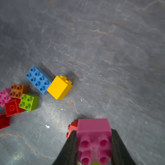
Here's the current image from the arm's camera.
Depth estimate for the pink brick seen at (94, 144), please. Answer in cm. 8.0
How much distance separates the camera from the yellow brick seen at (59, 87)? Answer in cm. 20.5
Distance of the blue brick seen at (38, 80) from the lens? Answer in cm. 23.3
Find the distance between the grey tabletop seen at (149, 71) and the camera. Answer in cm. 18.8
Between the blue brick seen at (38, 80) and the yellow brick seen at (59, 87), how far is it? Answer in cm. 6.3
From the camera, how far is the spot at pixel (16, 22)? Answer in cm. 28.5
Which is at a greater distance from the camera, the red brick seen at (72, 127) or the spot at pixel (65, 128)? spot at pixel (65, 128)
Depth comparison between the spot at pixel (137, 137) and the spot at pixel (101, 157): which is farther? spot at pixel (137, 137)
